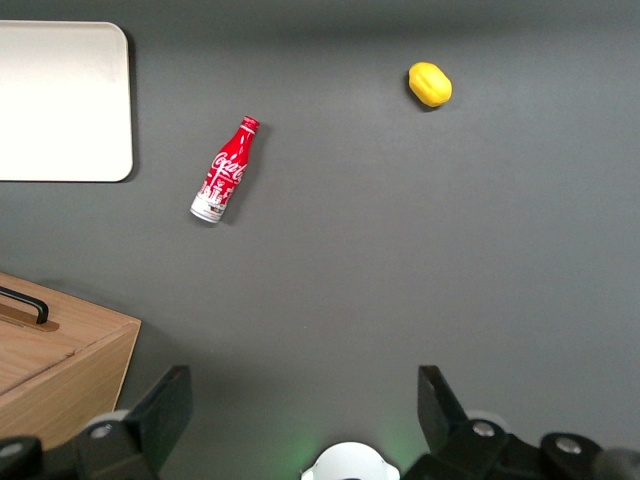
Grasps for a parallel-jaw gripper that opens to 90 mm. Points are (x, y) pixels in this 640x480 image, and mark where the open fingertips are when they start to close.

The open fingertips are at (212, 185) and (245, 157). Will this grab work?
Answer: No

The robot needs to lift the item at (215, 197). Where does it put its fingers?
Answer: [[206, 164], [251, 180]]

